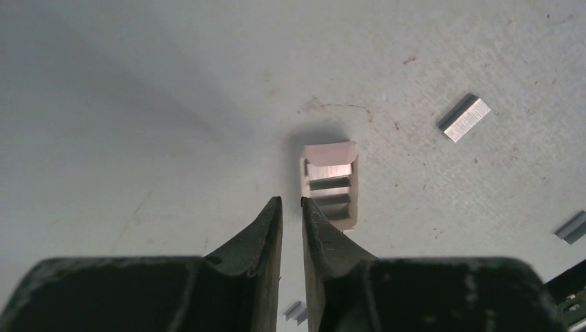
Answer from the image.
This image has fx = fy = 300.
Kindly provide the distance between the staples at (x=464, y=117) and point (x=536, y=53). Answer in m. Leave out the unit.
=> 0.049
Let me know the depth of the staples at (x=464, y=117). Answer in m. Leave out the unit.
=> 0.172
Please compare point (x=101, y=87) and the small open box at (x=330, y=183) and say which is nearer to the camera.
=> point (x=101, y=87)
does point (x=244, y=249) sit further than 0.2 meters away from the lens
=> Nope
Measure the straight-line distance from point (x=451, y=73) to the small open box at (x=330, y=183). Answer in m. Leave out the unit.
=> 0.093
